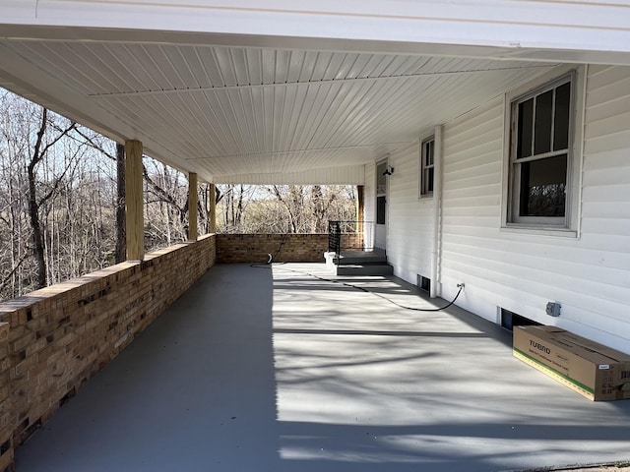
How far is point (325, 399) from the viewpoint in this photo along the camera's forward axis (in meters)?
3.06

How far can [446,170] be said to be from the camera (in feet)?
21.1

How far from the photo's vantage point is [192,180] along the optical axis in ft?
30.3

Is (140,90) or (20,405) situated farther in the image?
(140,90)

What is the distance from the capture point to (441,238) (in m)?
6.63

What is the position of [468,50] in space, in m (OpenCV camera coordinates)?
(0.78, -0.94, 2.08)

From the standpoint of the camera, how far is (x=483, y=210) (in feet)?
17.4

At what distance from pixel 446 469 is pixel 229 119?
4.13m

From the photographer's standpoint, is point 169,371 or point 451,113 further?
point 451,113

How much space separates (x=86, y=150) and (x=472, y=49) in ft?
48.8

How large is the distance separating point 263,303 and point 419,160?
12.6ft

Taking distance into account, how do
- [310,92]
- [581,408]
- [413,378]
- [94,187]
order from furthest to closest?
1. [94,187]
2. [310,92]
3. [413,378]
4. [581,408]

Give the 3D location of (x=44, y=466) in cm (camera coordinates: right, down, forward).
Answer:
(-145, 124, 221)

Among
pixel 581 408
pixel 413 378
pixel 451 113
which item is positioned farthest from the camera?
pixel 451 113

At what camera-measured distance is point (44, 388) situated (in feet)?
8.79

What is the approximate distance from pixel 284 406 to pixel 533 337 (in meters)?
2.34

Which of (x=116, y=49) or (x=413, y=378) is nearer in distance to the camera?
(x=116, y=49)

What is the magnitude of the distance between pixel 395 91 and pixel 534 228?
2.06 m

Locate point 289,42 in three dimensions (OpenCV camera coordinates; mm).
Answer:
(-121, -934, 1979)

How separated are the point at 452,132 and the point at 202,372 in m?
4.90

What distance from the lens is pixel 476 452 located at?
2.38 meters

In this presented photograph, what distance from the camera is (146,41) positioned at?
192 centimetres

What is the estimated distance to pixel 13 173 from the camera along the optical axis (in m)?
11.7
